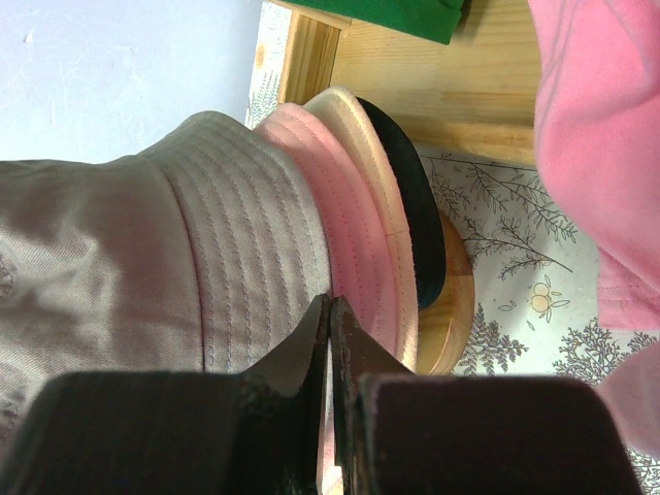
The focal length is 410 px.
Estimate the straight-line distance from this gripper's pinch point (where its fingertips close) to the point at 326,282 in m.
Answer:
0.011

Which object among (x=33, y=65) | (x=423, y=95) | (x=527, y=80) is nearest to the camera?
(x=527, y=80)

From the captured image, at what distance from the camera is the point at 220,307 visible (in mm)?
151

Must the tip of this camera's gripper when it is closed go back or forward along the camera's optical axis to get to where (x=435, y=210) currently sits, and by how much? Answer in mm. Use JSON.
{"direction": "forward", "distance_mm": 49}

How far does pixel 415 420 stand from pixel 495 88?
26.0 cm

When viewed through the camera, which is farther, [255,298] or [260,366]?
[255,298]

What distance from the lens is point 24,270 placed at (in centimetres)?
13.7

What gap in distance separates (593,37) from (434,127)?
9.9 cm

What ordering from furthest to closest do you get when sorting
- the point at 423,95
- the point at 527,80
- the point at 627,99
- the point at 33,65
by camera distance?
the point at 33,65 → the point at 423,95 → the point at 527,80 → the point at 627,99

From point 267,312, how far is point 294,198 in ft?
0.161

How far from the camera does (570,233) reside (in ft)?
0.691

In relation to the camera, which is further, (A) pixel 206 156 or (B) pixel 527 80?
(B) pixel 527 80

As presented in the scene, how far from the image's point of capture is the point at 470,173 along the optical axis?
26.5 cm

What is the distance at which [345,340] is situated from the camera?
0.098m

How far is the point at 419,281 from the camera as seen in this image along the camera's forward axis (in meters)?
0.189

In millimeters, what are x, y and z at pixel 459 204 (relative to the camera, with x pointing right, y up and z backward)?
(85, 32, -272)

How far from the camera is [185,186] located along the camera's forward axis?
6.57 inches

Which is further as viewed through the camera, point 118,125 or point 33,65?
point 118,125

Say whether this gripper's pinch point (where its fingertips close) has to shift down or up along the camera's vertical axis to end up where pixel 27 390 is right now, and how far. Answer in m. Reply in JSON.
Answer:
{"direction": "down", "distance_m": 0.026}

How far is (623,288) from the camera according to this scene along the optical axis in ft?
0.598

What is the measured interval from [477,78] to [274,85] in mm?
344

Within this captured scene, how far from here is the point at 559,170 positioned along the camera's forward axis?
15.5cm

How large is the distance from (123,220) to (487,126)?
168 mm

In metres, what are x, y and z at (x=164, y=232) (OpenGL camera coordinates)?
(-0.064, 0.007, -0.153)

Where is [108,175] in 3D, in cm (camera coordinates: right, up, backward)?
(-9.1, 3.1, -16.2)

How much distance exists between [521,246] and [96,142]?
590 mm

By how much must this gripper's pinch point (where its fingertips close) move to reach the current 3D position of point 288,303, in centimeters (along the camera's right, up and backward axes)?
(-1.7, -0.1, -0.8)
